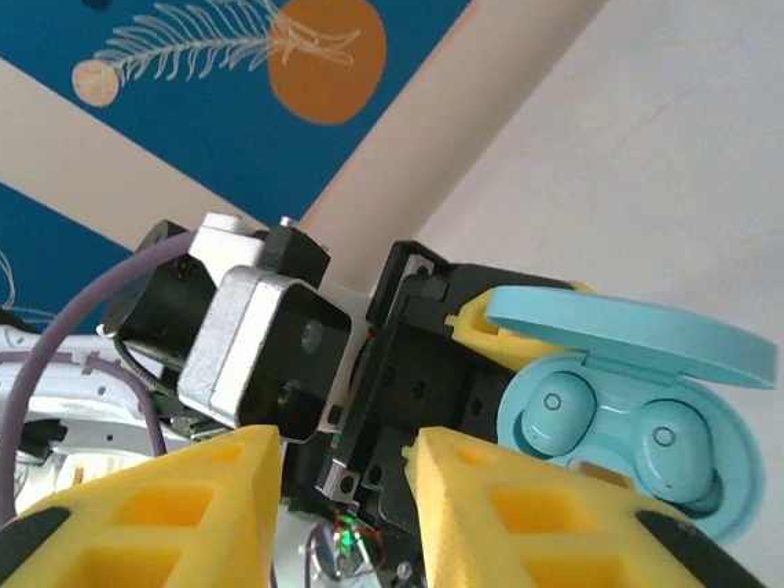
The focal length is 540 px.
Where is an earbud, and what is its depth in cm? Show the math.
Pixel: (559, 412)
Edge pixels: (530, 399), (586, 429)
Apparent size = √((586 - 530)² + (429 - 399)²) = 64 px
Physical size ≈ 1.5 cm
Depth = focal length · physical size / apparent size = 540 · 1.5 / 64 = 12.7 cm
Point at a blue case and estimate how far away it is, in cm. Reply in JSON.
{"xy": [684, 346], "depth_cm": 9.6}
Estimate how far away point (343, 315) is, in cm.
16.5
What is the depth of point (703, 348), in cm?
9.6
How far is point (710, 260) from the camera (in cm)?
45.3
